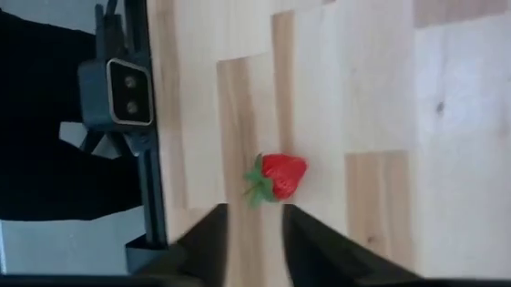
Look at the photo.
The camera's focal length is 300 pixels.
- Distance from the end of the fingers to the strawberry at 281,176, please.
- It measures 3.2 inches.
